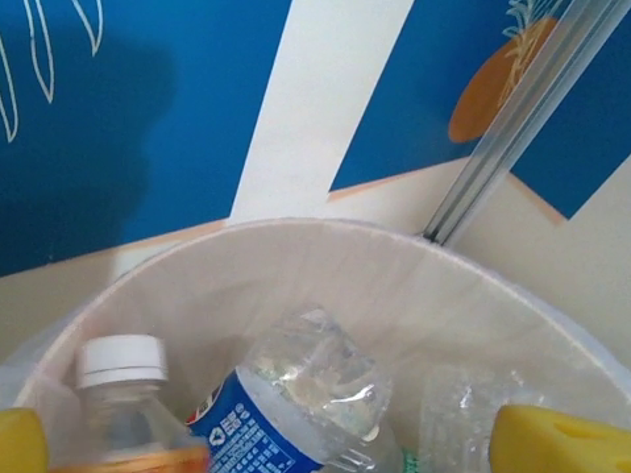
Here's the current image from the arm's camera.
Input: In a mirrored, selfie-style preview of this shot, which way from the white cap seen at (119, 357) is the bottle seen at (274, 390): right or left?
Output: Left.
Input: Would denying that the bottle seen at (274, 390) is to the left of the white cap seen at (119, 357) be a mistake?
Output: No.
